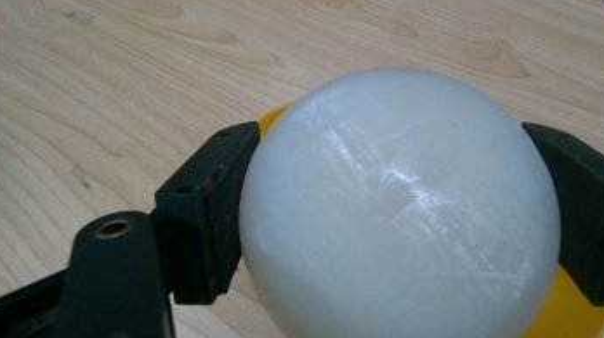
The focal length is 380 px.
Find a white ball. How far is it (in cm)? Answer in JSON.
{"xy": [400, 214], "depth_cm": 6.6}
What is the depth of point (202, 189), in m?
0.068
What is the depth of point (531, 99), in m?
0.202
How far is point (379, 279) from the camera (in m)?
0.063
